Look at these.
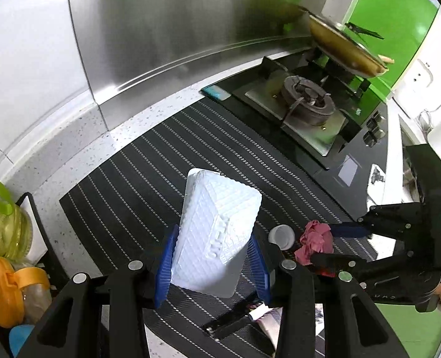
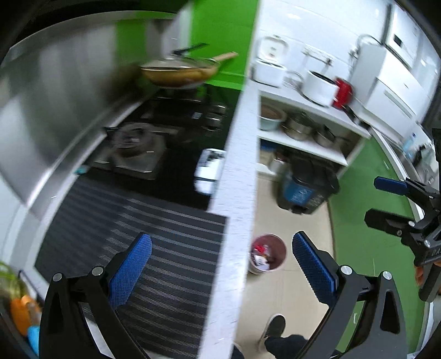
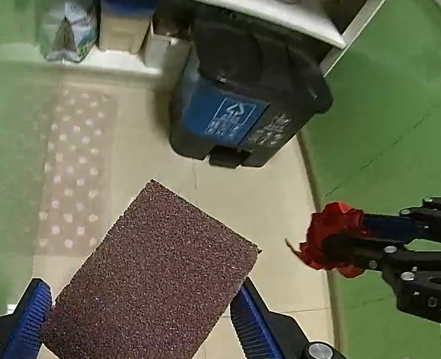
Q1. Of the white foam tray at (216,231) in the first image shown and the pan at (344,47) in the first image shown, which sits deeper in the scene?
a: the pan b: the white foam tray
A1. a

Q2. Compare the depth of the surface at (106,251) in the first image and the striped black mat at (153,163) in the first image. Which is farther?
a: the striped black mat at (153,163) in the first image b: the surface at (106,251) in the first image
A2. a

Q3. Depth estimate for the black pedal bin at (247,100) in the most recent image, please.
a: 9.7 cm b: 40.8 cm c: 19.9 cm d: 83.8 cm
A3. d

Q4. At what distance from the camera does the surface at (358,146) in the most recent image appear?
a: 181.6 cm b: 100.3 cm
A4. b

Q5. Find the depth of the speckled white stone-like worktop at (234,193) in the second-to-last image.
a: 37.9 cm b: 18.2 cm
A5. a

